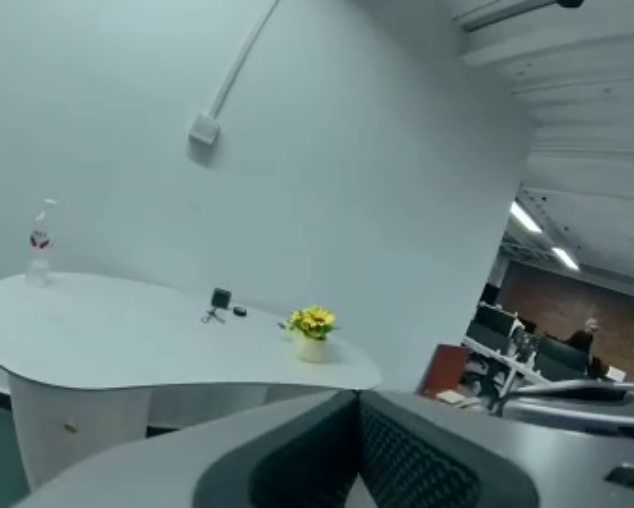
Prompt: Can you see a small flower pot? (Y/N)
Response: Y

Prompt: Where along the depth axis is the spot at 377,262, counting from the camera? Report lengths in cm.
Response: 133.1 centimetres

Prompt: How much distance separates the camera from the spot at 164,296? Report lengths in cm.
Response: 92.7 centimetres

